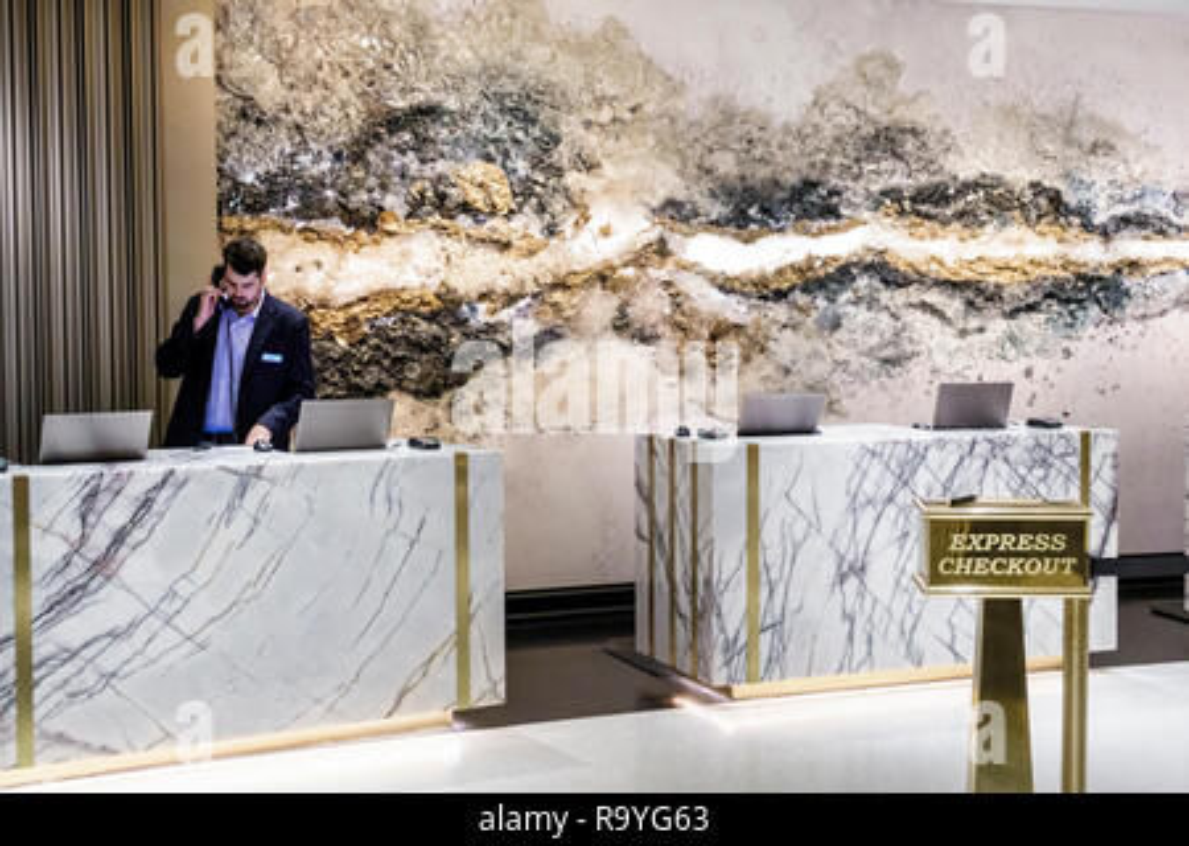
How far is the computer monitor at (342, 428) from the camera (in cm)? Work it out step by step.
Edges: (292, 430), (391, 427)
Physical span ≈ 33.6 cm
Span in pixels = √((391 - 292)² + (430 - 427)²) = 99 px
Focal length ≈ 1310 px
Depth = focal length × physical span / span in pixels = 1310 × 33.6 / 99 = 444.6 cm
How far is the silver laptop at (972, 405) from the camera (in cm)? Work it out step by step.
Edges: (934, 405), (1010, 405)
Physical span ≈ 31.5 cm
Span in pixels = 1010 - 934 = 76 px
Depth = focal length × physical span / span in pixels = 1310 × 31.5 / 76 = 543.0 cm
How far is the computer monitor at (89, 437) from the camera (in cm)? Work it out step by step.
Edges: (39, 439), (150, 435)
Physical span ≈ 34.8 cm
Span in pixels = √((150 - 39)² + (439 - 435)²) = 111 px
Depth = focal length × physical span / span in pixels = 1310 × 34.8 / 111 = 410.7 cm
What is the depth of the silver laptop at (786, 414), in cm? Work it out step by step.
Edges: (739, 414), (823, 414)
Physical span ≈ 32.9 cm
Span in pixels = 823 - 739 = 84 px
Depth = focal length × physical span / span in pixels = 1310 × 32.9 / 84 = 513.1 cm
